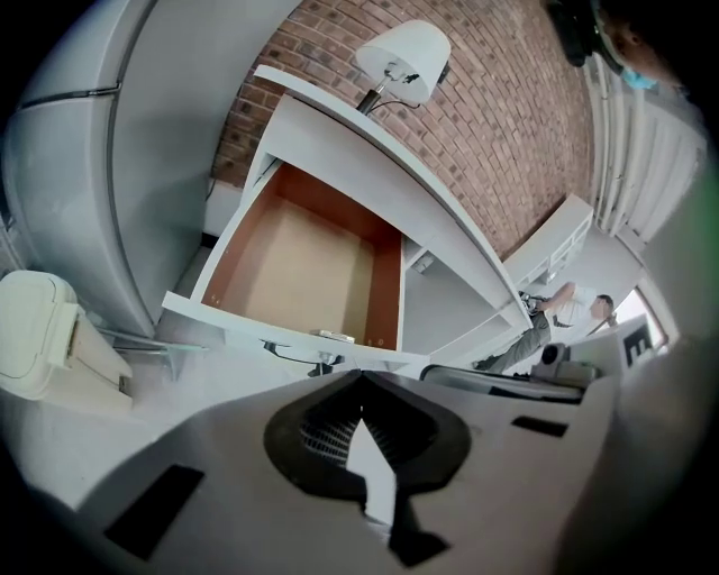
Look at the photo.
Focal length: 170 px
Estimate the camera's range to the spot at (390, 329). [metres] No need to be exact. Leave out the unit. 0.30
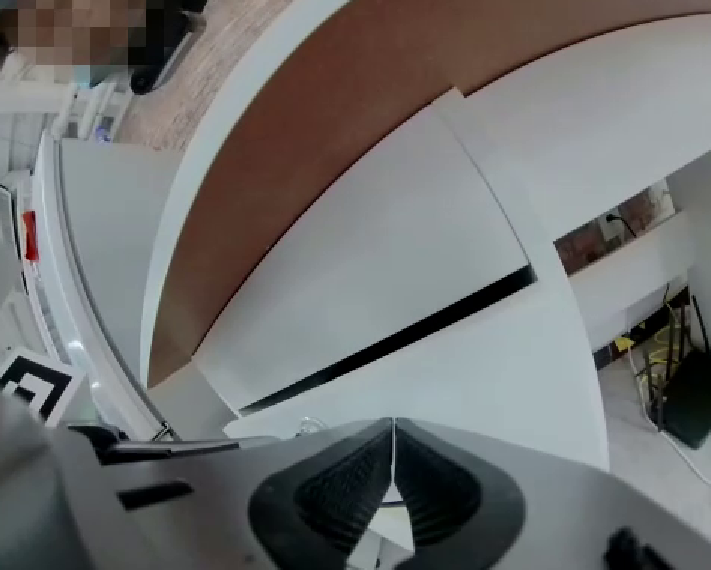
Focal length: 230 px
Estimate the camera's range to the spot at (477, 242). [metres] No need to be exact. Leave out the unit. 0.09
